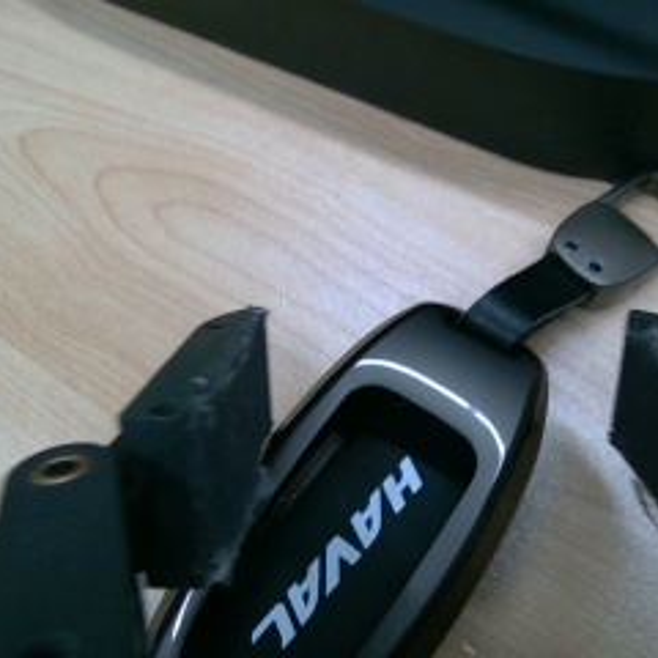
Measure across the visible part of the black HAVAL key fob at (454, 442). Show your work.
True span ≈ 3.6 cm
Edge pixels: (337, 366), (523, 488)
Span in pixels = √((523 - 337)² + (488 - 366)²) = 222 px
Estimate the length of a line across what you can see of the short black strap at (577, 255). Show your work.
True span ≈ 1.9 cm
Edge pixels: (557, 229), (612, 300)
Span in pixels = √((612 - 557)² + (300 - 229)²) = 90 px
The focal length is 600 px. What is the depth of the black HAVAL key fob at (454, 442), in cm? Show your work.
Distance from the camera = focal length × true span / span in pixels = 600 × 3.6 / 222 = 9.7 cm
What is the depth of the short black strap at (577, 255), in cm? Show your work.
Distance from the camera = focal length × true span / span in pixels = 600 × 1.9 / 90 = 12.7 cm
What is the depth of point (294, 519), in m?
0.084
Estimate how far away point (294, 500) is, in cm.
8.6
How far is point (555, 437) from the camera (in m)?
0.115
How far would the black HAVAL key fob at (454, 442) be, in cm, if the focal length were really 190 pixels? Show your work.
Distance from the camera = focal length × true span / span in pixels = 190 × 3.6 / 222 = 3.1 cm
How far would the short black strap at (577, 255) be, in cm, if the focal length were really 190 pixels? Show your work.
Distance from the camera = focal length × true span / span in pixels = 190 × 1.9 / 90 = 4.0 cm
